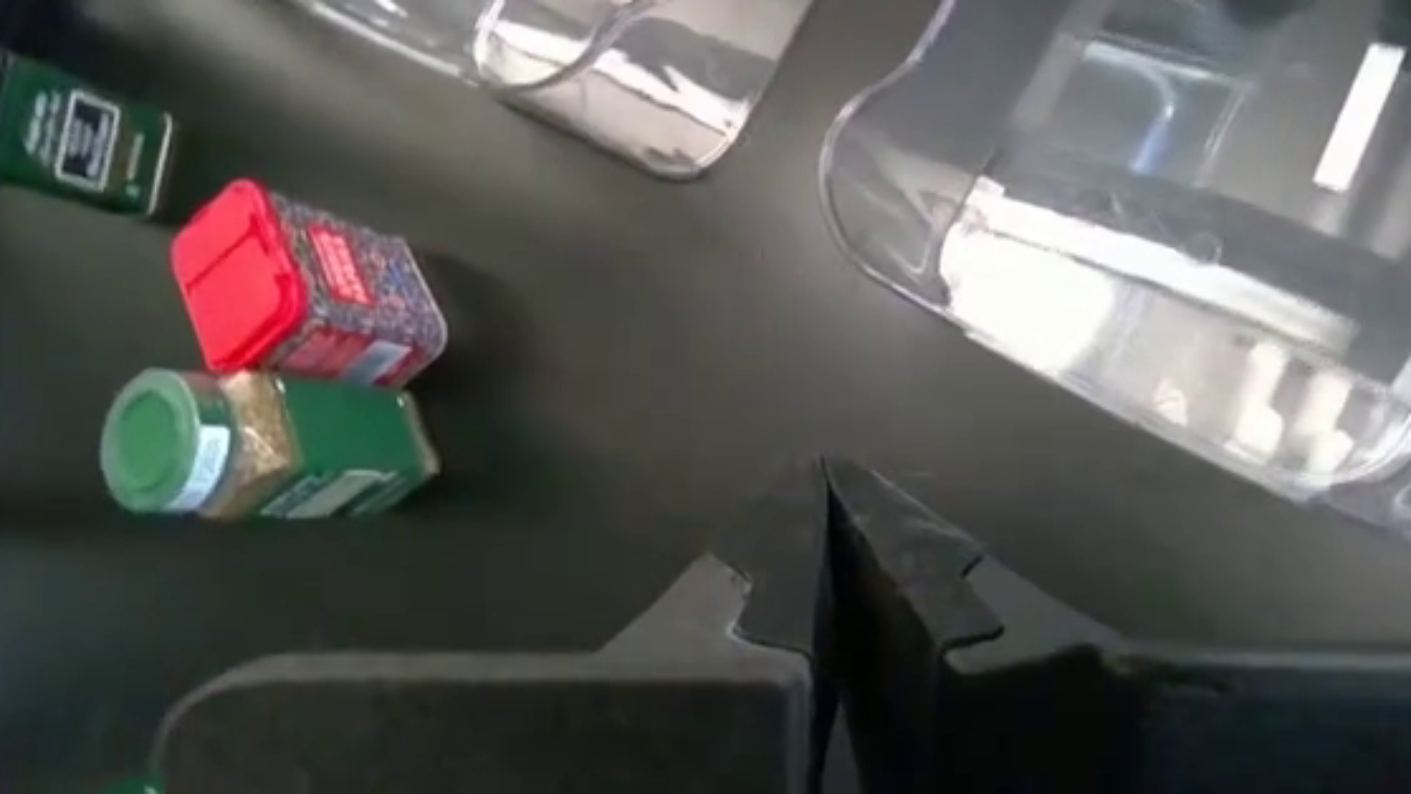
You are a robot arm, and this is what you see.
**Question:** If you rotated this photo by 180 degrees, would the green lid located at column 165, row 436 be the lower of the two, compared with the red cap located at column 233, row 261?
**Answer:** no

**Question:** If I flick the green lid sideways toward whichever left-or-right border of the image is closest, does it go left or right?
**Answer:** left

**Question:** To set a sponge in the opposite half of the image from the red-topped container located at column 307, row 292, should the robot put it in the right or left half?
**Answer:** right

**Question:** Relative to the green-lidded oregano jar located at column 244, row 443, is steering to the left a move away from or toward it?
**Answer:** toward

